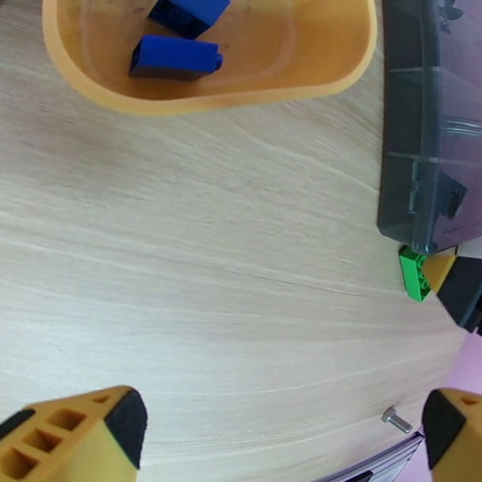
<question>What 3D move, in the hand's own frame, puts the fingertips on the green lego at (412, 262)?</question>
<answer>12.9cm to the right, 7.2cm down and 21.3cm forward</answer>
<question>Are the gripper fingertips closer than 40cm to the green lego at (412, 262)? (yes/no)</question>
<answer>yes</answer>
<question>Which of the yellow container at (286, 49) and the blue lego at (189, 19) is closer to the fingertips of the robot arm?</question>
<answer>the blue lego</answer>
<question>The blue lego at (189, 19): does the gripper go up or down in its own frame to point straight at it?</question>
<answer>up</answer>
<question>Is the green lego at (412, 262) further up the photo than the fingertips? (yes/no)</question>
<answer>yes</answer>
